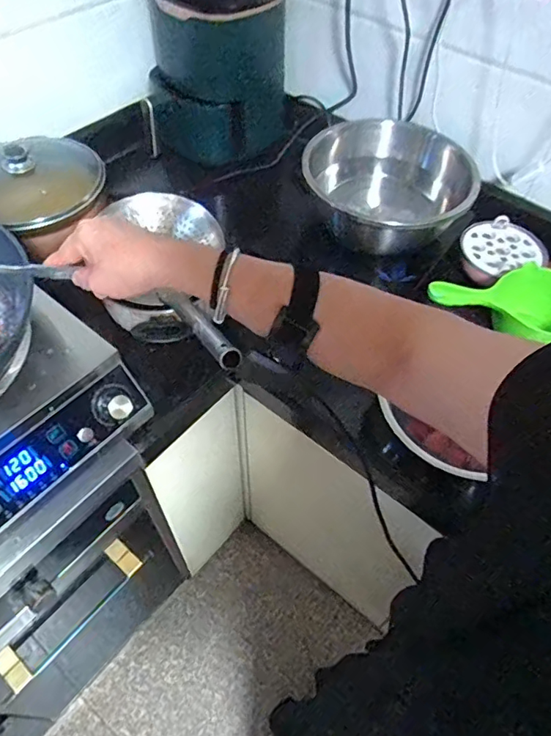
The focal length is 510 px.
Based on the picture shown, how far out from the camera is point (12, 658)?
0.825 metres

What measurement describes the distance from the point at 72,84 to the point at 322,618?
1.404 m

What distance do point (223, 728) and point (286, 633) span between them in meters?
0.239

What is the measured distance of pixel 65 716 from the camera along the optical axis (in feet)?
3.919

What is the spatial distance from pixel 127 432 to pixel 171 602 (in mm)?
787

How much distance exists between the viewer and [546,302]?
2.557ft

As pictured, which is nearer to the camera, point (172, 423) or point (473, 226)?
point (172, 423)

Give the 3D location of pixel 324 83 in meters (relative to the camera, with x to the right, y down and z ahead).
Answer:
(0.103, -0.602, 1.079)

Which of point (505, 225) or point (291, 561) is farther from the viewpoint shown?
point (291, 561)

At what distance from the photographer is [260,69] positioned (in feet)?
3.435

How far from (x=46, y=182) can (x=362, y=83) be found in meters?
0.636

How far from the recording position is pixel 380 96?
1.011 metres

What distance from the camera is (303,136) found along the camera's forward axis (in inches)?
45.62

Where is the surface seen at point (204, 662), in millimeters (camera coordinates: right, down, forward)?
(-169, 704, 1244)

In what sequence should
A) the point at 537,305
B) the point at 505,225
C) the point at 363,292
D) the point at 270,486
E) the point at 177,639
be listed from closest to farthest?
the point at 363,292, the point at 537,305, the point at 505,225, the point at 270,486, the point at 177,639

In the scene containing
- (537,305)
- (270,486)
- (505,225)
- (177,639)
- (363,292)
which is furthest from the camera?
(177,639)

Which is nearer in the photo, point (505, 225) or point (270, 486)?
point (505, 225)

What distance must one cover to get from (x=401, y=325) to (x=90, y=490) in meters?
0.585

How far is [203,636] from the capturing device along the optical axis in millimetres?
1272

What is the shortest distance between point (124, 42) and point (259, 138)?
337 mm

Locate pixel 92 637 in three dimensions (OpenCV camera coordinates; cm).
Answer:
(-45.2, 66.6, 129.2)

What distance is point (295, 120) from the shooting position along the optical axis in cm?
114.1

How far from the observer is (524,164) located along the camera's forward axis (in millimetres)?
933
